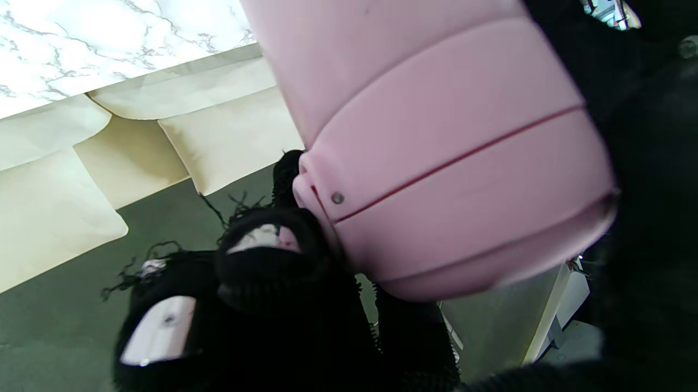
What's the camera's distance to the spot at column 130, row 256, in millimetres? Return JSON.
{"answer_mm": 463}
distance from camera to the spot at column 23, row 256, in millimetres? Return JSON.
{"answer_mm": 390}
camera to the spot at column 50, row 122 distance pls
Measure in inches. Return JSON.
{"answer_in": 16.3}
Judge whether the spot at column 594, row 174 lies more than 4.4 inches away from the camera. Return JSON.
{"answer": false}
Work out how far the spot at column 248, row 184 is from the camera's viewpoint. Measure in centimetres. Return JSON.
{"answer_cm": 59.0}
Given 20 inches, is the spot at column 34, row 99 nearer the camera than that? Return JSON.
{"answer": true}
